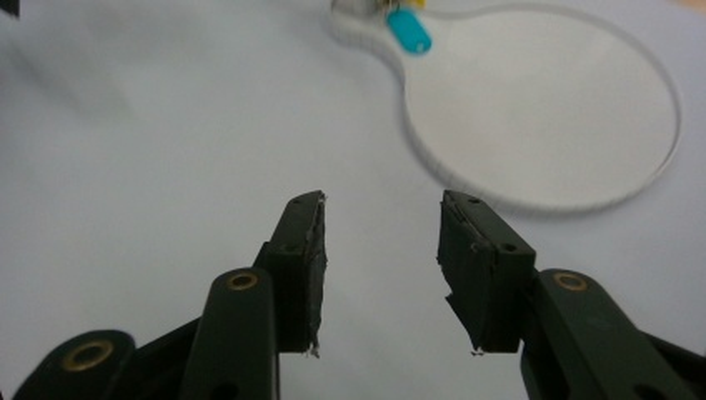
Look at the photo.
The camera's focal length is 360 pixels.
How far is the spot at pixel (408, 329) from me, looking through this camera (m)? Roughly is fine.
Depth: 0.20 m.
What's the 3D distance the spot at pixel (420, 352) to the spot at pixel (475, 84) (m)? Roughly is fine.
0.18 m
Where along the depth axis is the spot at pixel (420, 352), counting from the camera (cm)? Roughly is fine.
19 cm.
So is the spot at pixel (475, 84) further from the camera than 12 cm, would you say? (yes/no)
Yes.
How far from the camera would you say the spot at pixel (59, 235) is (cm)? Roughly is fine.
Depth: 24 cm.
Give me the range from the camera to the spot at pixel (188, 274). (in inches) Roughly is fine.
The spot at pixel (188, 274) sits about 9 in away.
